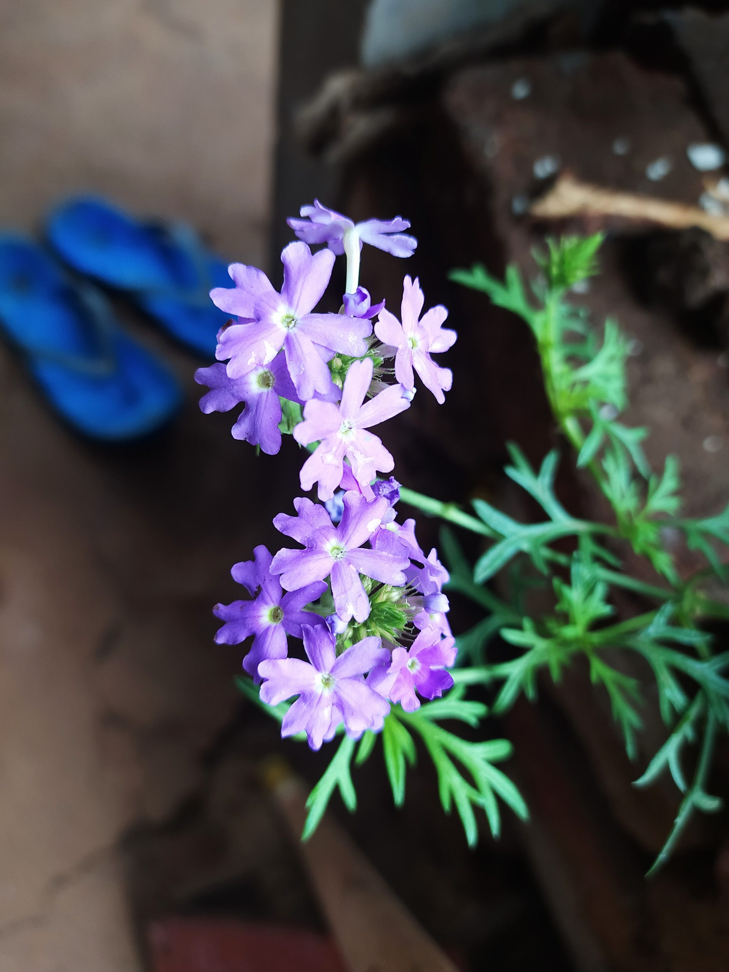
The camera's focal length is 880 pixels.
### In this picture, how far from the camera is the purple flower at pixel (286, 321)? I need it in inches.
About 4.2 inches from the camera.

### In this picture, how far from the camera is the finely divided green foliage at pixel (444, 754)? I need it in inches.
About 5.7 inches from the camera.

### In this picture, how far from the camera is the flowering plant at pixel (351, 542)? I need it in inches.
About 4.3 inches from the camera.

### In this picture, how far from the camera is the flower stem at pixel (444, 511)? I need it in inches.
About 5.9 inches from the camera.

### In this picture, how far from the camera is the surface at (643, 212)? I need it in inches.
About 8.4 inches from the camera.

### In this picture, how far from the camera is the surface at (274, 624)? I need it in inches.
About 4.6 inches from the camera.

